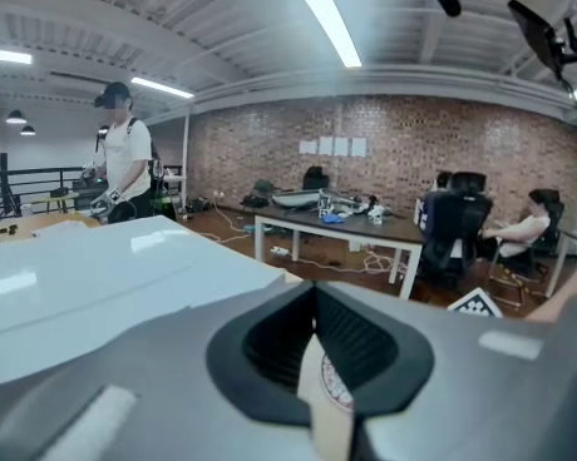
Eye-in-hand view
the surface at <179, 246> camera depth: 0.8 ft.
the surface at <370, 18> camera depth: 3.8 ft.
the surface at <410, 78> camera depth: 5.7 ft.
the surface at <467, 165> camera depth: 6.4 ft.
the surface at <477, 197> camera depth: 3.3 ft.
